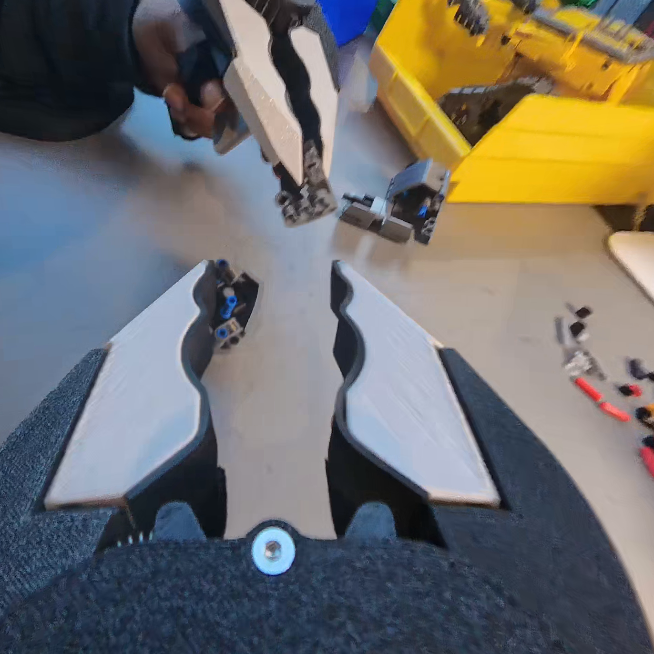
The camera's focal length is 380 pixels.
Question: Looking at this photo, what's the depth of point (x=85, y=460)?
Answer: 64 mm

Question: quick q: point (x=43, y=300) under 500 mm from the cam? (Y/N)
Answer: Y

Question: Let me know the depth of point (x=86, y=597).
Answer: 46 mm

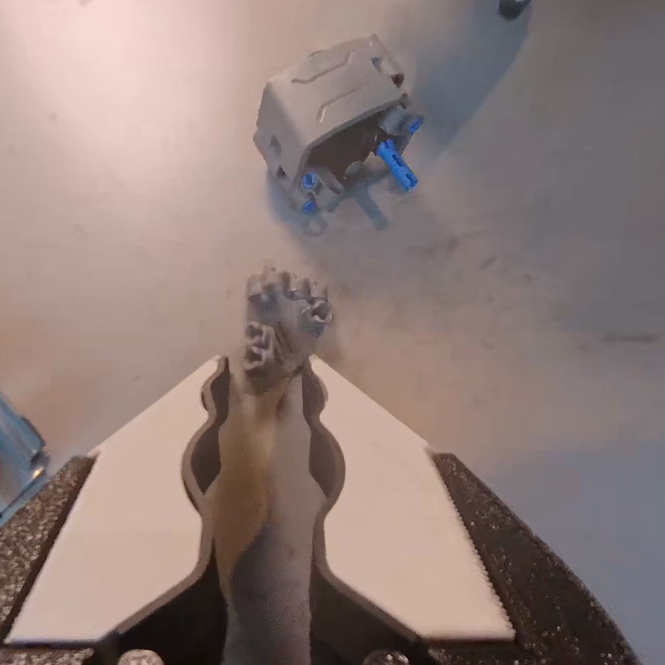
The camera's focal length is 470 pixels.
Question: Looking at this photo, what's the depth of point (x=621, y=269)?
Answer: 184 mm

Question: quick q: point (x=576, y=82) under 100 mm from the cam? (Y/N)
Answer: N

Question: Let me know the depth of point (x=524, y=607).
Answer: 65 mm

